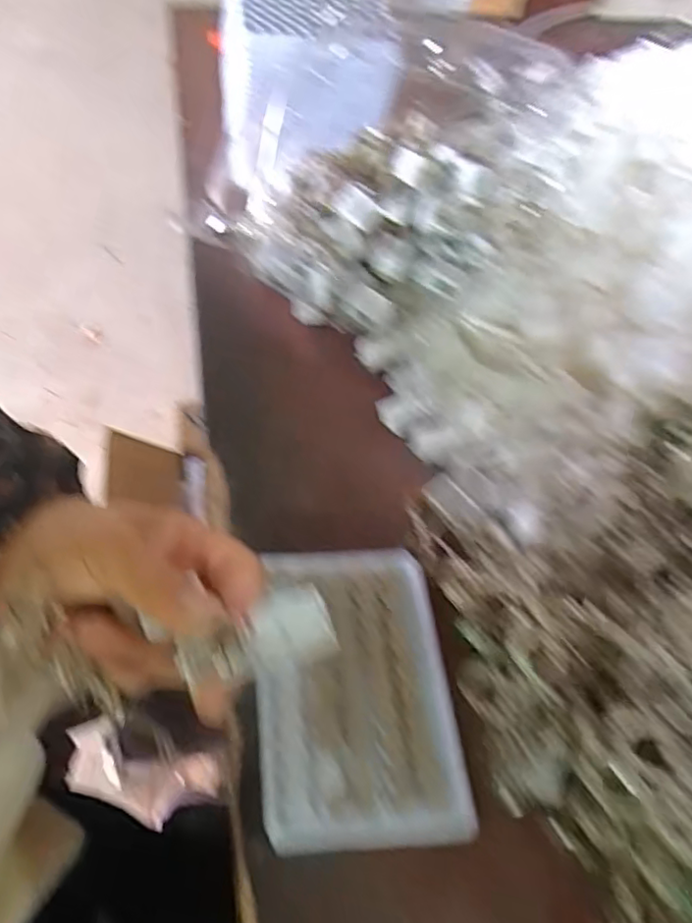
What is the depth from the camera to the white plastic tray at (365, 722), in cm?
30.6
